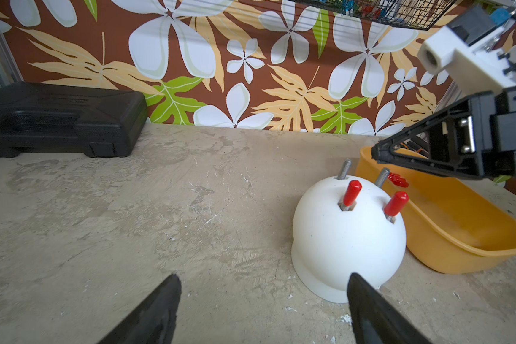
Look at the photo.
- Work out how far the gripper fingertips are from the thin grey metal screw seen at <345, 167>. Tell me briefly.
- approx 0.164 metres
